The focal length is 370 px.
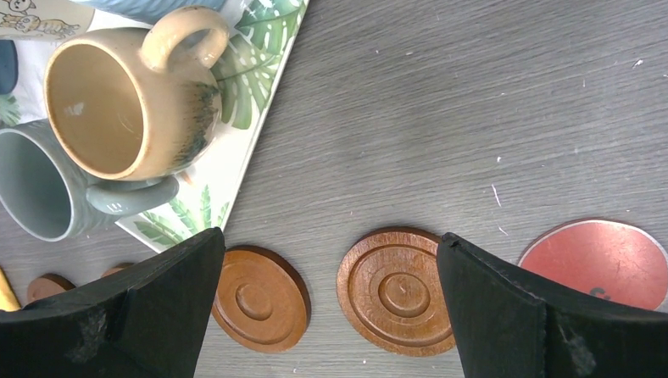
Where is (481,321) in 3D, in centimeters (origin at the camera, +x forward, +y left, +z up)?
(10.3, -4.2, -3.8)

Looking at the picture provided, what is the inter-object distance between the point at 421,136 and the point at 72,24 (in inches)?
11.67

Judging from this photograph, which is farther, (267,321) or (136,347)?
(267,321)

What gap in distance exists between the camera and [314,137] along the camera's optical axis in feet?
0.923

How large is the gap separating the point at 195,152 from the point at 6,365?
0.213 meters

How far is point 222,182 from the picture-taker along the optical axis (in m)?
0.319

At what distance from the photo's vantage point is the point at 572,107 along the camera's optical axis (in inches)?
8.55

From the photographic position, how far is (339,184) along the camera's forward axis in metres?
0.285

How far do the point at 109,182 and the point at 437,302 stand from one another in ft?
0.858

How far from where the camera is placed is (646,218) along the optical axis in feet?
0.721

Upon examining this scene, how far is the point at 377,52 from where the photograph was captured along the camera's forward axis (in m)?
0.247

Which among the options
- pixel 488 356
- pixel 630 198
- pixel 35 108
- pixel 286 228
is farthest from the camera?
pixel 35 108

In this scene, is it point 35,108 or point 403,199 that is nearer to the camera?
point 403,199

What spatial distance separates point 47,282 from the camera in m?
0.453

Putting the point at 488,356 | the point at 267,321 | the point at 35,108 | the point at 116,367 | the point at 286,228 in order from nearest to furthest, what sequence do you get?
the point at 116,367 < the point at 488,356 < the point at 286,228 < the point at 267,321 < the point at 35,108

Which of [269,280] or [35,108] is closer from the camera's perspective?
[269,280]

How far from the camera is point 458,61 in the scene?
0.760 ft

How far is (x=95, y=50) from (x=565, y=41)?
0.277m

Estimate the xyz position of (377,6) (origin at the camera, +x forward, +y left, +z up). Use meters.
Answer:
(0.239, -0.028, 0.119)

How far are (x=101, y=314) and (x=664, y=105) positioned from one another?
274mm

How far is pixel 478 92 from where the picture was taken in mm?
233

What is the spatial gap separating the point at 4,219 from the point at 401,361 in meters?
0.513

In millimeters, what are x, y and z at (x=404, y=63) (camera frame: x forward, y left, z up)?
(243, -47, 83)
